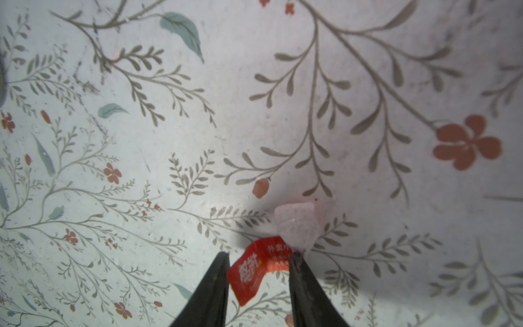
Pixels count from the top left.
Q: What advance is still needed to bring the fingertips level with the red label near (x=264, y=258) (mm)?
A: 6 mm
